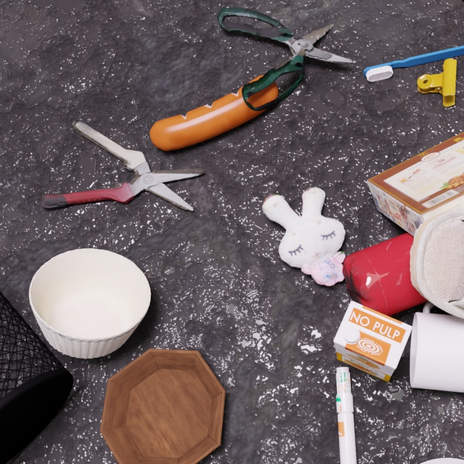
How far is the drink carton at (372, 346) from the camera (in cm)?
56.7
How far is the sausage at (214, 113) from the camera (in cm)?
71.2
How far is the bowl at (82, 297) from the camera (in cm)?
61.4
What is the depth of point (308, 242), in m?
0.635
